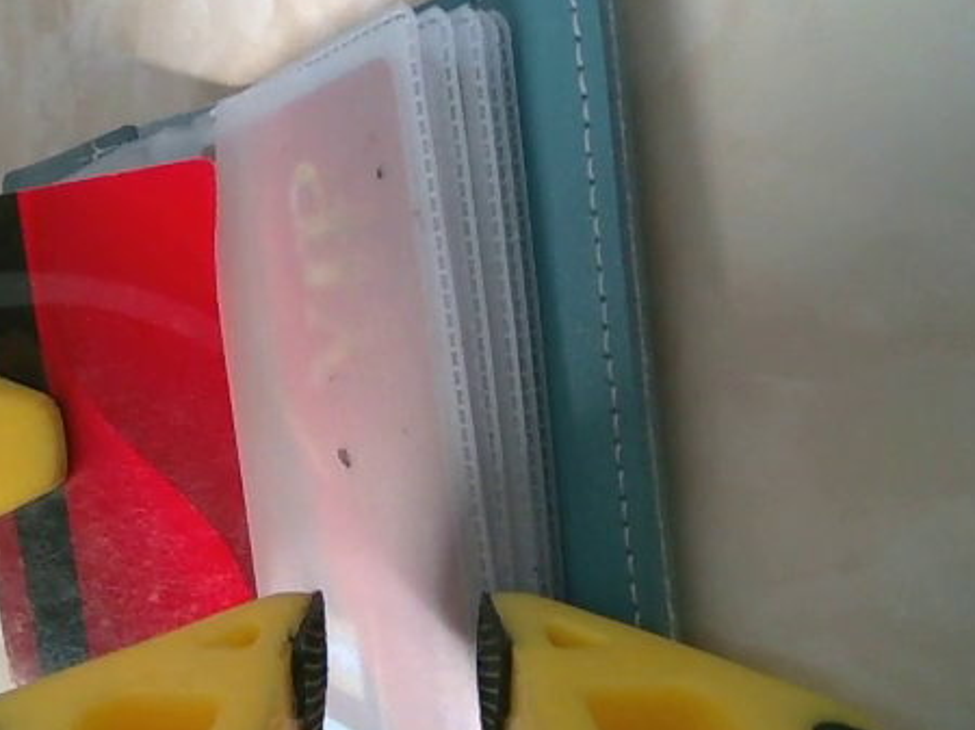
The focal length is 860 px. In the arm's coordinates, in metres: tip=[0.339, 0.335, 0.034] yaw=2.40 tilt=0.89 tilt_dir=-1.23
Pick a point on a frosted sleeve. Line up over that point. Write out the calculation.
Frosted sleeve: at (356, 326)
Going straight down, the gripper lands at: (444, 617)
Error right in the picture: about -0.013 m
Error up in the picture: about 0.033 m
Picture right, in the arm's axes = (cos(yaw), sin(yaw)) = (cos(2.40), sin(2.40)) = (-0.737, 0.675)
Picture up, in the arm's axes = (-sin(yaw), cos(yaw)) = (-0.675, -0.737)
Move = error right * picture right + error up * picture up = -0.013 * (-0.737, 0.675) + 0.033 * (-0.675, -0.737) = (-0.013, -0.033) m
Goal = tip + move = (0.339, 0.335) + (-0.013, -0.033) = (0.326, 0.302) m
Distance to move = sqrt((-0.013)^2 + (-0.033)^2) = 0.035 m
Lined up to begin with (within 0.02 m)? 0.035 >= 0.02, so no
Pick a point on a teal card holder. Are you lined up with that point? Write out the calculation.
Teal card holder: at (594, 326)
Going straight down, the gripper lands at: (444, 617)
Error right in the picture: about 0.014 m
Error up in the picture: about 0.035 m
Picture right, in the arm's axes = (cos(yaw), sin(yaw)) = (cos(2.40), sin(2.40)) = (-0.737, 0.675)
Picture up, in the arm's axes = (-sin(yaw), cos(yaw)) = (-0.675, -0.737)
Move = error right * picture right + error up * picture up = 0.014 * (-0.737, 0.675) + 0.035 * (-0.675, -0.737) = (-0.034, -0.016) m
Goal = tip + move = (0.339, 0.335) + (-0.034, -0.016) = (0.305, 0.319) m
Distance to move = sqrt((-0.034)^2 + (-0.016)^2) = 0.038 m
Lined up (within 0.02 m)? 0.038 >= 0.02, so no
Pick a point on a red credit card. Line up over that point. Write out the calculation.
Red credit card: at (120, 349)
Going straight down, the gripper lands at: (444, 617)
Error right in the picture: about -0.064 m
Error up in the picture: about 0.027 m
Picture right, in the arm's axes = (cos(yaw), sin(yaw)) = (cos(2.40), sin(2.40)) = (-0.737, 0.675)
Picture up, in the arm's axes = (-sin(yaw), cos(yaw)) = (-0.675, -0.737)
Move = error right * picture right + error up * picture up = -0.064 * (-0.737, 0.675) + 0.027 * (-0.675, -0.737) = (0.029, -0.063) m
Goal = tip + move = (0.339, 0.335) + (0.029, -0.063) = (0.368, 0.272) m
Distance to move = sqrt(0.029^2 + (-0.063)^2) = 0.069 m
Lined up to begin with (within 0.02 m)? 0.069 >= 0.02, so no
